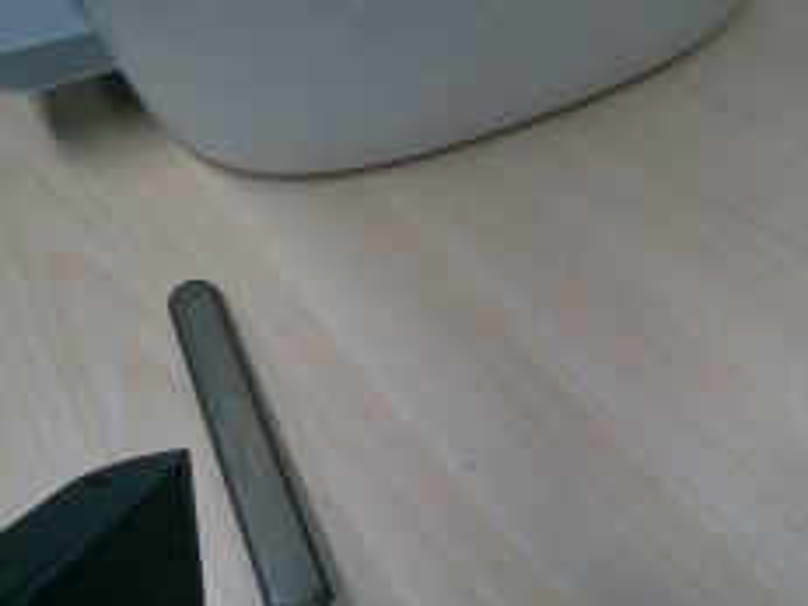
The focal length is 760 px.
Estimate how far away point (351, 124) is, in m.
0.172
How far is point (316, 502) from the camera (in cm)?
14.1
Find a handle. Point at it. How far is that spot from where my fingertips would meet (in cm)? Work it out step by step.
Where the fingertips would meet: pixel (548, 464), depth ≈ 11.2 cm
Handle: pixel (236, 408), depth ≈ 14.8 cm
Forward = object depth - fingertip depth = 14.8 - 11.2 = 3.6 cm
Right of the fingertips ≈ -5.8 cm
Down from the fingertips ≈ -0.9 cm
Distance = sqrt(forward^2 + right^2 + down^2) = sqrt(3.6^2 + (-5.8)^2 + (-0.9)^2) = 6.9 cm
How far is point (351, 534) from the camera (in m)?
0.138
